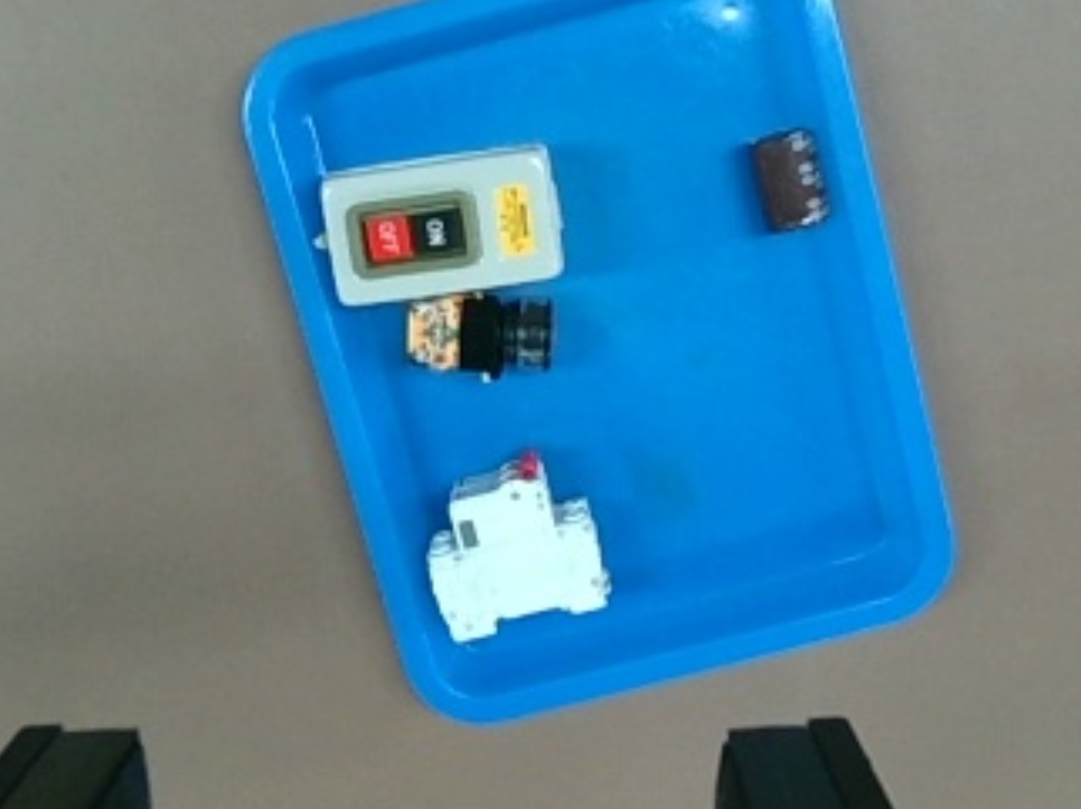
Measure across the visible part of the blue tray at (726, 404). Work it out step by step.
Actual span: about 26.4 cm
Edge pixels: (322, 394), (888, 250)
Span in the image = sqrt((888 - 322)^2 + (394 - 250)^2) = 584 px
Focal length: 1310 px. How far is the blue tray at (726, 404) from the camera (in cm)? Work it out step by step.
Distance from the camera = focal length * actual span / span in the image = 1310 * 26.4 / 584 = 59.2 cm
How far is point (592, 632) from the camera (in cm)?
63.2
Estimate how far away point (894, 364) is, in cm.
59.8
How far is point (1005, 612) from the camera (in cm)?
64.0
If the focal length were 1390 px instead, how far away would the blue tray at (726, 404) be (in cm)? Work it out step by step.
Distance from the camera = focal length * actual span / span in the image = 1390 * 26.4 / 584 = 62.8 cm
